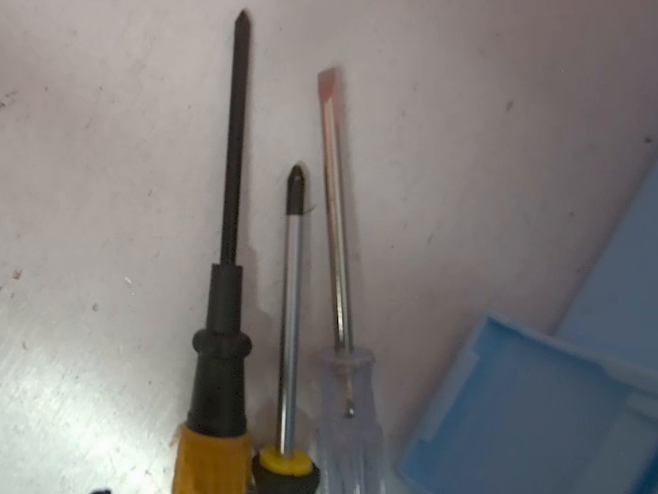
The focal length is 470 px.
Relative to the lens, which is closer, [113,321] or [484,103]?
[113,321]

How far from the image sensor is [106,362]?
12.5 cm

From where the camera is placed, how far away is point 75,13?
0.119m

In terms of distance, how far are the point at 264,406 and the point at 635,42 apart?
0.134 meters

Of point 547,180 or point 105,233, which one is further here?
point 547,180

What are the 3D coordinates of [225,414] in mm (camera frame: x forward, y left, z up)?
(119, 27, -41)

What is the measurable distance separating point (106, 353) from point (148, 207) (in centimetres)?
4.3

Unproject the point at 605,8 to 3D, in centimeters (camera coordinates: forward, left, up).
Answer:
(15.3, -6.8, 5.8)

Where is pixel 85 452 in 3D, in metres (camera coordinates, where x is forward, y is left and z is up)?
(0.125, 0.072, -0.059)

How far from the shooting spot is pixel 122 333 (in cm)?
12.6

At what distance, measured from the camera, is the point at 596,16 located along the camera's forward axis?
152mm

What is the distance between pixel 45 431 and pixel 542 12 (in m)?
0.178

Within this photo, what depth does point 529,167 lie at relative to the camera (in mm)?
150

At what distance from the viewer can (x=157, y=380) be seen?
0.129m

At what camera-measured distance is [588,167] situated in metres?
0.154

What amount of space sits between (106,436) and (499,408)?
105 millimetres

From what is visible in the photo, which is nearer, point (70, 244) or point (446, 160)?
point (70, 244)

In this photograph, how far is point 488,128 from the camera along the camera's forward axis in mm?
147

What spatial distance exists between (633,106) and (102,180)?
14.4 cm

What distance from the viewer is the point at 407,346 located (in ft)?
0.475

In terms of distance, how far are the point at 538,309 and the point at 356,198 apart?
0.057m
